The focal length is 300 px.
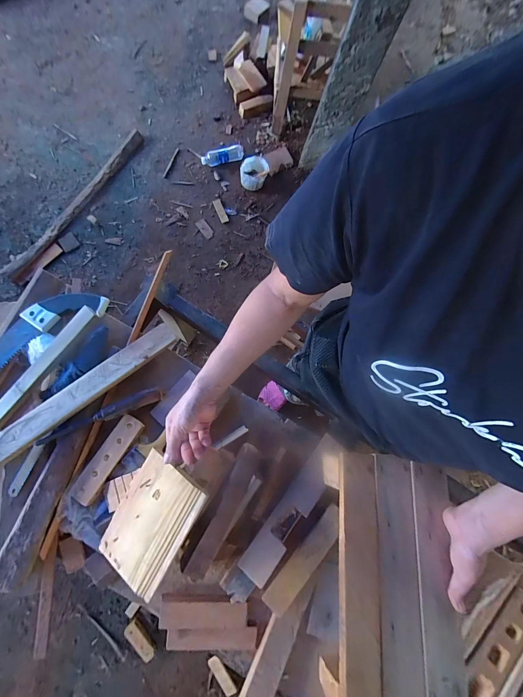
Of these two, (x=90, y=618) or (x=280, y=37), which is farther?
(x=280, y=37)

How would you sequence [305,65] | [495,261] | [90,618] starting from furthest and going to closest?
[305,65] → [90,618] → [495,261]

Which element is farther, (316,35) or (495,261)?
(316,35)

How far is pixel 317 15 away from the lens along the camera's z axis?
1059mm

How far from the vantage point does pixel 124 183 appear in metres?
1.366

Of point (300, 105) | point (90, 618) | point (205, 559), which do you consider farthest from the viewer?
point (300, 105)

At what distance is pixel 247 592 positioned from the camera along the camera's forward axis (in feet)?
1.839

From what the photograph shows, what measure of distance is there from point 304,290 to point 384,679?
1.721 feet

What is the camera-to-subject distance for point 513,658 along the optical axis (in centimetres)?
62.4

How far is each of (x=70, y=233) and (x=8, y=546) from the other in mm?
1314

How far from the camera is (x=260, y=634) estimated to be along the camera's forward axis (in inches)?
22.93

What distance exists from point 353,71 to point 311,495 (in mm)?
1326

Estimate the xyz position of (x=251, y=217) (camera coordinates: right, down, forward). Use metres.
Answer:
(-0.062, -0.656, 1.436)

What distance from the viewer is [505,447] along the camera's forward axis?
26.3cm

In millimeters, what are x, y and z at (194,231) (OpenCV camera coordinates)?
(-337, -574, 1388)

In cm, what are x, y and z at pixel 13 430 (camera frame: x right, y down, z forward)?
(-43.4, 14.0, 49.4)

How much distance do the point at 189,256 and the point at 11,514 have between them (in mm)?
1129

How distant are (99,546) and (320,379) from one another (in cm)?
46.9

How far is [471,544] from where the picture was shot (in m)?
0.455

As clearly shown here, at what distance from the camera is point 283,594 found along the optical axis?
0.558 meters

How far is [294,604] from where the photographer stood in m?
0.577

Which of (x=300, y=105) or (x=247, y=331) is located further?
(x=300, y=105)

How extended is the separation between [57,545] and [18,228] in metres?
1.441
